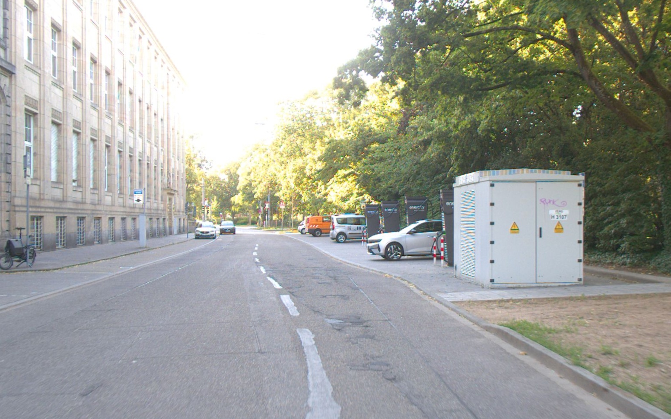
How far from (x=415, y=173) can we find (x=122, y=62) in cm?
2043

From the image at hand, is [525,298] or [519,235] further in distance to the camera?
[519,235]

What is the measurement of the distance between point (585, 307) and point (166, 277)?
38.6ft

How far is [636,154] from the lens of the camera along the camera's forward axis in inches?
766

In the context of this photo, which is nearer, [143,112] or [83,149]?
[83,149]

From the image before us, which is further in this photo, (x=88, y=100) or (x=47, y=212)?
(x=88, y=100)

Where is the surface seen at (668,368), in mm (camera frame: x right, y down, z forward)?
(3214, 1464, 6680)

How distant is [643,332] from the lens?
28.3 ft

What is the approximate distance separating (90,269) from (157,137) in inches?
1535

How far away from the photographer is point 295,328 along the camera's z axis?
972cm

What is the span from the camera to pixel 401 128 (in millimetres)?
39258

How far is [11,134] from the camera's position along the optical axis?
2680cm

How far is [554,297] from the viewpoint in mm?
12894

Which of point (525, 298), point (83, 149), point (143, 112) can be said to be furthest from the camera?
point (143, 112)

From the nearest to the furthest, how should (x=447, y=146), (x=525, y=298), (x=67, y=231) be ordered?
(x=525, y=298)
(x=447, y=146)
(x=67, y=231)

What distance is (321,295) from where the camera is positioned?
1399 centimetres

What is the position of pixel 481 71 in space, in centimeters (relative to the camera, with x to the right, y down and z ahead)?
(447, -402, 2126)

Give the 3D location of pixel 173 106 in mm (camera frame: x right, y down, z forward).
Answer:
(-16070, -9731, 69285)

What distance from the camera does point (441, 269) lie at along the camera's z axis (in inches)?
796

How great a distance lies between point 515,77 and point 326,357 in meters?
14.9

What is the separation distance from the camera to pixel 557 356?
7.33 m

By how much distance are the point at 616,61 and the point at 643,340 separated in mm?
13175

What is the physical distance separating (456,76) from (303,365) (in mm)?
19049
